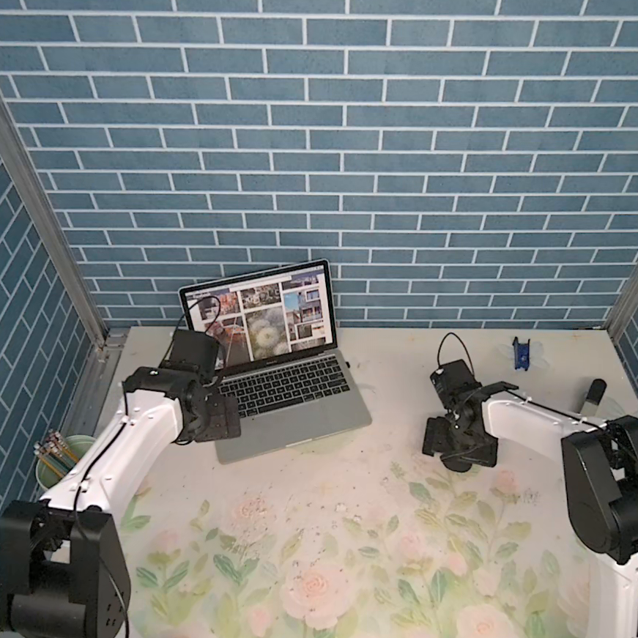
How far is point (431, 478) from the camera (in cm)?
99.7
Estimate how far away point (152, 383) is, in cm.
62.5
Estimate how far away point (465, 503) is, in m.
0.965
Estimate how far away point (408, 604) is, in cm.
85.3
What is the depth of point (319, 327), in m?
1.151
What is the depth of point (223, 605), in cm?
85.3
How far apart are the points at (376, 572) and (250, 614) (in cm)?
21.0
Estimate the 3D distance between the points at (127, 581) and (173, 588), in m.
0.402
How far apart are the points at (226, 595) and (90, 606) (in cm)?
44.0
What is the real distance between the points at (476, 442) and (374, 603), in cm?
30.3
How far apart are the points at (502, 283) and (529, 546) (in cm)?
54.9
